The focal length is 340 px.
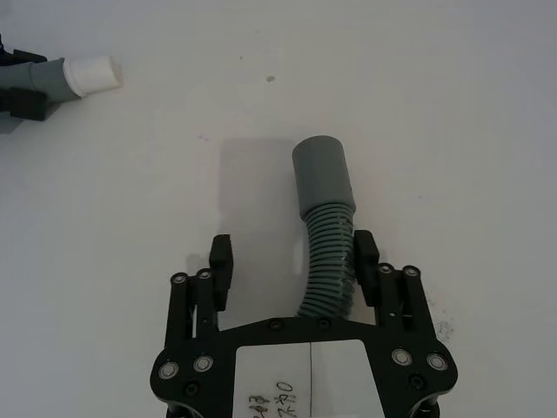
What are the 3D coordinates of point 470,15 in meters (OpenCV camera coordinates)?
(0.125, -0.128, 0.223)

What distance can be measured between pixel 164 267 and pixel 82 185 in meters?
0.070

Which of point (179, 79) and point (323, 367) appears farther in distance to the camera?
point (179, 79)

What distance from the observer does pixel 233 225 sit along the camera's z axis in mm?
175

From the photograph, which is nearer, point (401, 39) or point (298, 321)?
point (298, 321)

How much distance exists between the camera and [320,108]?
20.0 cm

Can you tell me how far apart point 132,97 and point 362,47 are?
0.482 feet

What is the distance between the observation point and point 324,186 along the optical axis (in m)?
0.157

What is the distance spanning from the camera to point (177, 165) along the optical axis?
18.9 centimetres

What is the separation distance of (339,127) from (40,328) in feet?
0.601

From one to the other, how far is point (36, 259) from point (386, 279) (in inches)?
6.78

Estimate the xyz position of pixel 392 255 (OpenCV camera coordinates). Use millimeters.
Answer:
(54, 23, 166)

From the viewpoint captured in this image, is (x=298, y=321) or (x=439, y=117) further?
(x=439, y=117)

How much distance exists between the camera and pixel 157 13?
235 mm

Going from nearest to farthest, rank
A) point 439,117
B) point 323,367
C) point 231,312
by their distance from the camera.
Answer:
point 323,367 → point 231,312 → point 439,117

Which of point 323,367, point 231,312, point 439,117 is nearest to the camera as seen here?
point 323,367

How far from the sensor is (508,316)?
0.505ft

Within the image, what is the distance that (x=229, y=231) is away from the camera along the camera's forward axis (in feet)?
0.571

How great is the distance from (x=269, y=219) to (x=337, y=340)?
79 millimetres

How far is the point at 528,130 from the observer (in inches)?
7.46

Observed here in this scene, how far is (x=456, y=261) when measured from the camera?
0.538 feet

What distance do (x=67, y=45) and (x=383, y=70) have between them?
0.683ft

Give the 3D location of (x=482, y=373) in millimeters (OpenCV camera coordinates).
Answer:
(87, 71, 146)
